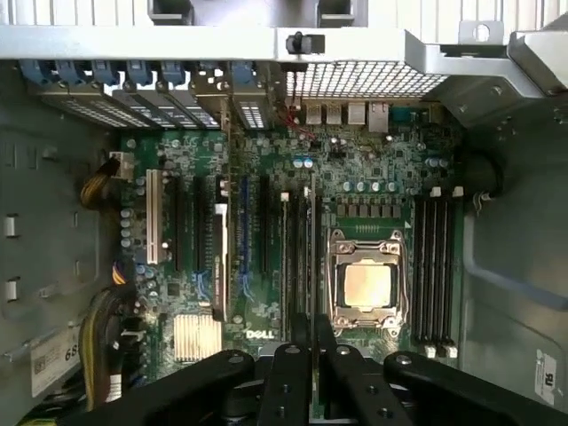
Along the viewing direction, how far away is the surface at x=91, y=202, in m? Digits only. 0.268
How far off is the surface at x=229, y=143 from whoever took this picture, in m? Digits only. 0.254
How far away does the surface at x=398, y=360 sit from the point where this was shot, in m? Digits only. 0.100
Please identify which of the square processor socket at pixel x=366, y=286 and the surface at x=81, y=224 is nearest the camera. surface at x=81, y=224
Would you say the surface at x=47, y=250 sits under 0.57 meters away from the camera? Reply YES or NO. YES
From where the camera sits, does the surface at x=59, y=44 lie nearer than the surface at x=22, y=367? Reply YES or NO. YES
